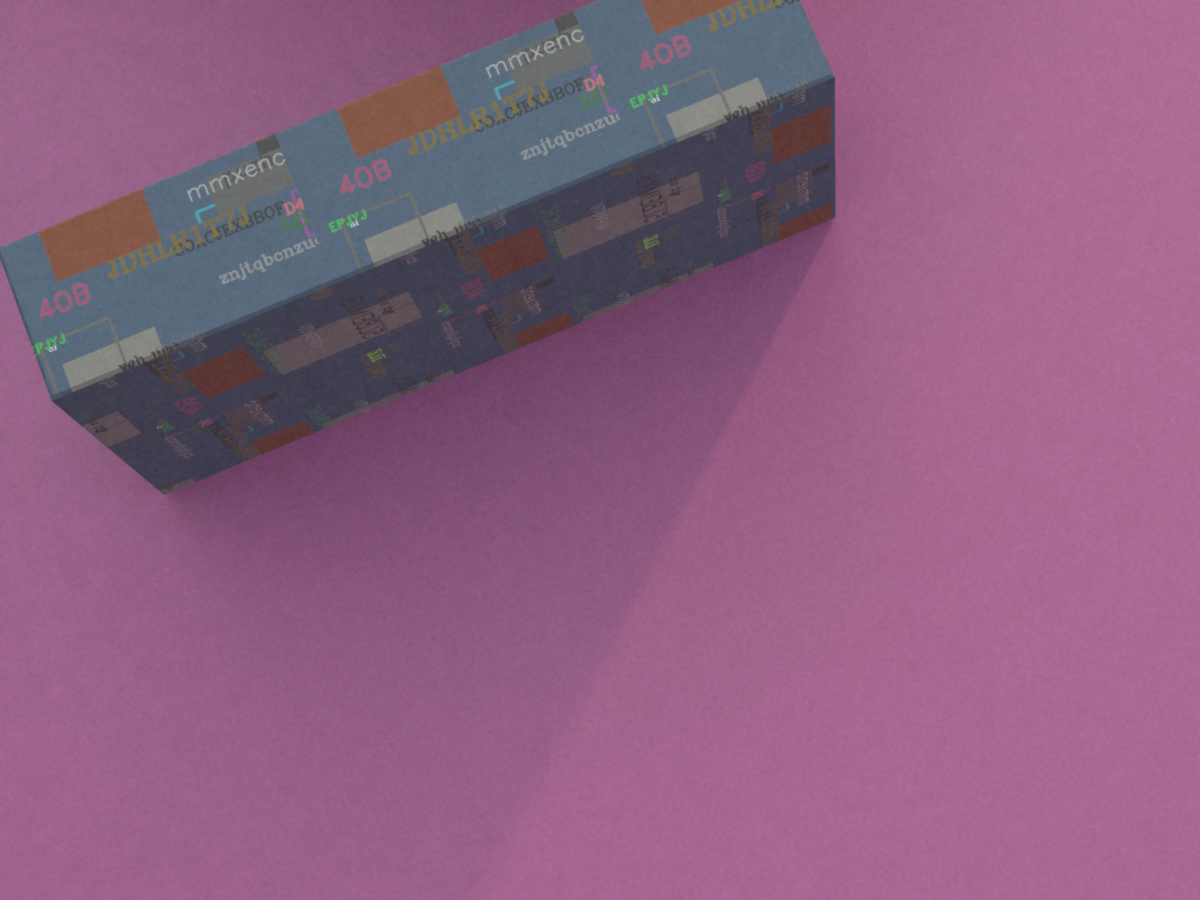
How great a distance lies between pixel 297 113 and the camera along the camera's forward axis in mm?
676

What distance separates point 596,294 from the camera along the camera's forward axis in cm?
64.0

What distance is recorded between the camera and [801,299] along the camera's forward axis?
0.654 metres

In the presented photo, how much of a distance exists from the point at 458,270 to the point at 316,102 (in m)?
0.111

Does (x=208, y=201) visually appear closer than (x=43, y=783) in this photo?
Yes

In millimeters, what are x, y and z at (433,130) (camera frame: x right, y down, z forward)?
(-35, -68, 567)

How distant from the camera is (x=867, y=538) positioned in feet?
2.097

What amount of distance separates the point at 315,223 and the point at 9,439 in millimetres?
139

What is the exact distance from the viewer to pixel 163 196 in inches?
22.41

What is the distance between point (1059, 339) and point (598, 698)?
141 millimetres

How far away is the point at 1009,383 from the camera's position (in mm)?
644

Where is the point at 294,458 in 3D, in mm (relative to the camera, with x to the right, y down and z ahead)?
(-75, 2, 656)

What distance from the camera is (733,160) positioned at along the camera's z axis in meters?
0.587

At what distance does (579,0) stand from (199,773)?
214mm

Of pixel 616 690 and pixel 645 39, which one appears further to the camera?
pixel 616 690

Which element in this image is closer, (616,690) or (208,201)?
(208,201)

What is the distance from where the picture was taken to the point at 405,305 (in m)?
0.593
